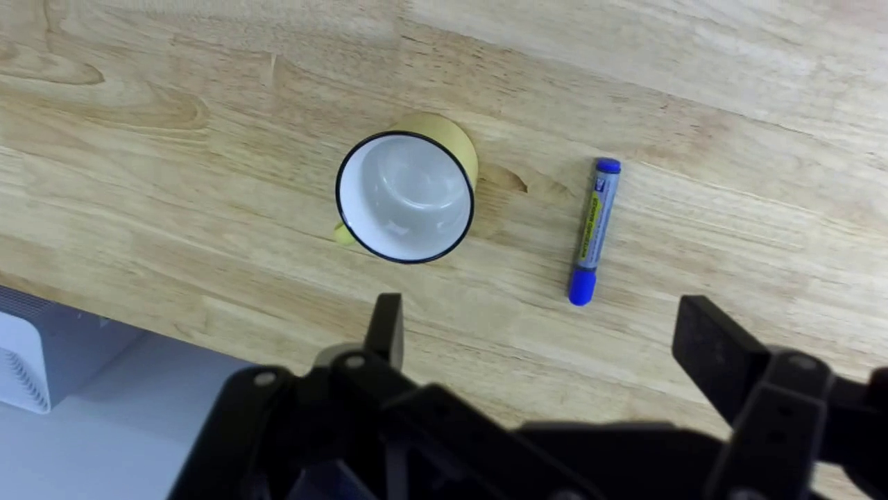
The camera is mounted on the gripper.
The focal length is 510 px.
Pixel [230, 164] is 0.0 centimeters above the table.
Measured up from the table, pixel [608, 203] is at 1.6 centimeters.
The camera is 40.3 centimeters above the table.
